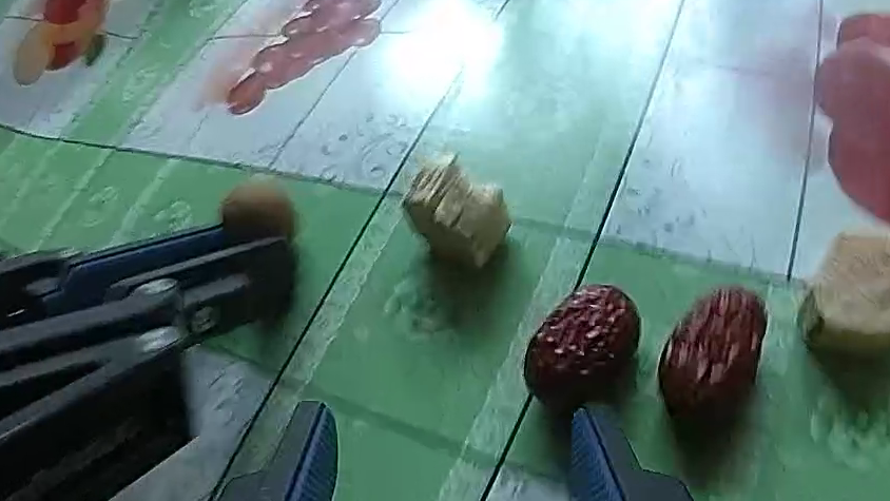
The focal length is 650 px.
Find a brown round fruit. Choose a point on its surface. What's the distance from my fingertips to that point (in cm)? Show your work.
Where the fingertips would meet: at (447, 436), depth ≈ 12.9 cm
Brown round fruit: at (580, 347), depth ≈ 12.5 cm
Forward = object depth − fingertip depth = 12.5 − 12.9 = -0.4 cm
Right of the fingertips ≈ 2.6 cm
Down from the fingertips ≈ -1.9 cm
Distance = √(forward² + right² + down²) = √((-0.4)² + 2.6² + (-1.9)²) = 3.2 cm
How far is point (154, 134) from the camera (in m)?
0.245
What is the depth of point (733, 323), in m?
0.117
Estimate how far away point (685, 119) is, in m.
0.168
